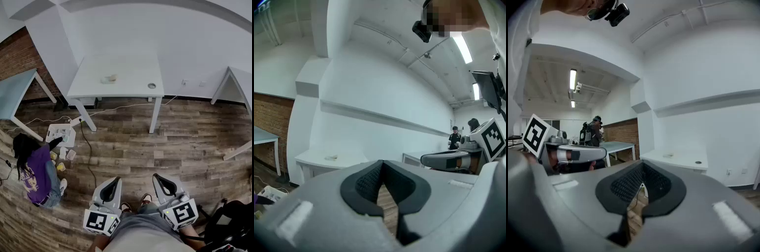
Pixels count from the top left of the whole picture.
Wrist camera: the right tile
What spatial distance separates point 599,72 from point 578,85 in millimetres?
963

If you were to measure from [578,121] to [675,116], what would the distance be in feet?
20.399

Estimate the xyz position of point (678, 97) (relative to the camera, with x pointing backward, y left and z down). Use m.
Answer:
(-0.969, -0.671, -0.441)

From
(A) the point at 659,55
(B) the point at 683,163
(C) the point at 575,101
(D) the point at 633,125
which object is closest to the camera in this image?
(B) the point at 683,163

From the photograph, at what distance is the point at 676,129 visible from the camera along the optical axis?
3.758ft

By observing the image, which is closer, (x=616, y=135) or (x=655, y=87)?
(x=655, y=87)

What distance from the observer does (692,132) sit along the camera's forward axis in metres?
0.942

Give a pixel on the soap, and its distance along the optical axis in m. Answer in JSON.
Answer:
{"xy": [669, 155], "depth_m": 0.791}

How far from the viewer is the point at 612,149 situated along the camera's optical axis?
1535 millimetres

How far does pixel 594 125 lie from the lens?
69.14 inches

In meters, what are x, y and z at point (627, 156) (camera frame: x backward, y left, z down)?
(-2.179, 0.196, 0.914)

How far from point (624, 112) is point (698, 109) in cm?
174.9

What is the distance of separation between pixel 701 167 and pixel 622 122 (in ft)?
7.411

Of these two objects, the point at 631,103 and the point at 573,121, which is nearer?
the point at 631,103

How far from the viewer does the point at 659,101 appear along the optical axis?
4.028 ft

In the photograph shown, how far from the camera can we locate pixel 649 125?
1347 mm

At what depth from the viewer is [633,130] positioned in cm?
201.5

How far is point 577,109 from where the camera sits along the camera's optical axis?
499.2cm

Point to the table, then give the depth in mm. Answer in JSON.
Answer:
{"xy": [681, 160], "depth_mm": 661}
